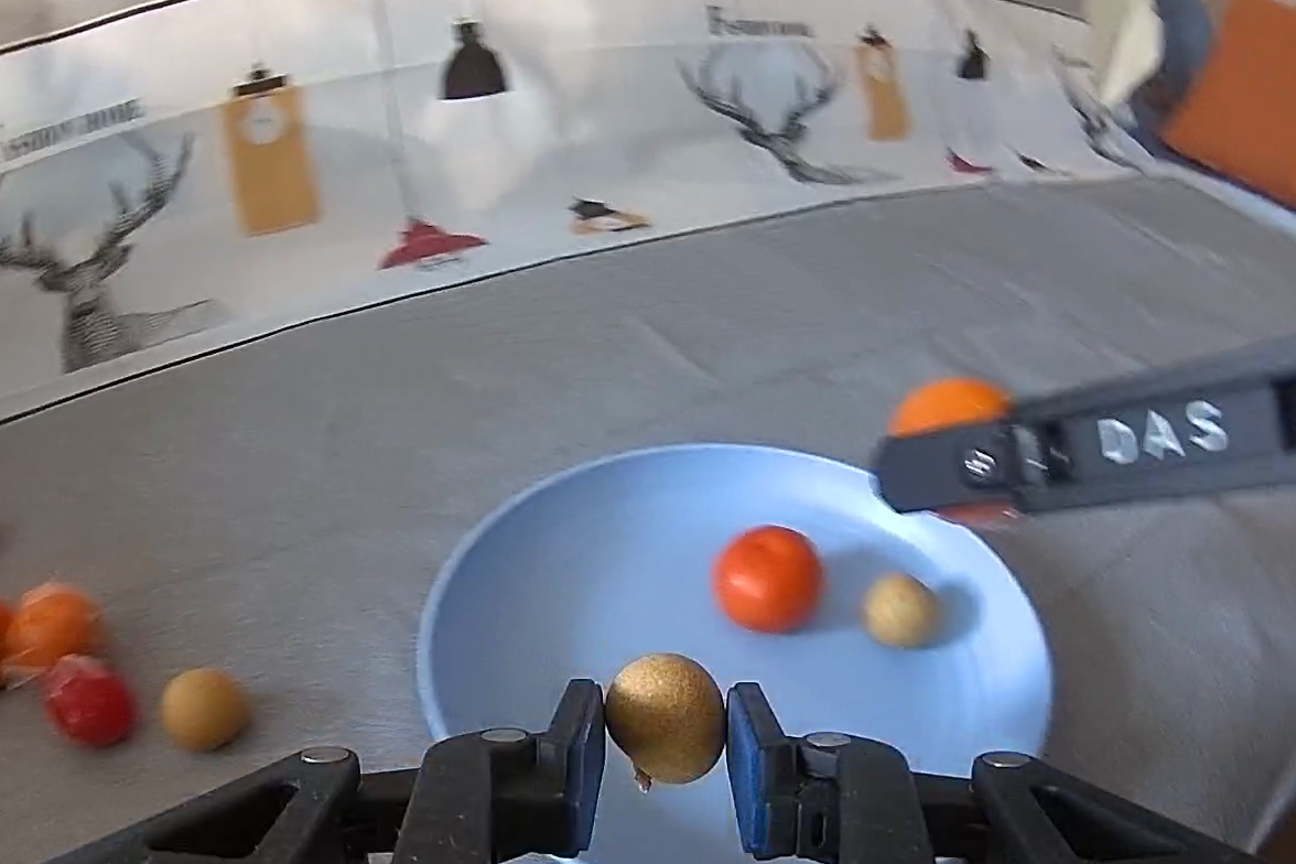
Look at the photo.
If something struck the small tan fruit at (x=899, y=609) on its left as seen in the photo, would the small tan fruit at (x=899, y=609) move toward the edge or the middle of the frame?
(a) the middle
(b) the edge
b
If objects were handed over in order from the top of the image to the bottom, which of the small golden-brown fruit at (x=668, y=731) or the orange fruit at (x=767, y=576) would be handed over last?
(a) the orange fruit
(b) the small golden-brown fruit
b
If the aim is to nudge the small tan fruit at (x=899, y=609) so it ends up nearer the small golden-brown fruit at (x=668, y=731), should the gripper contact the small tan fruit at (x=899, y=609) on its left or right side from the camera's perspective?
(a) left
(b) right
b
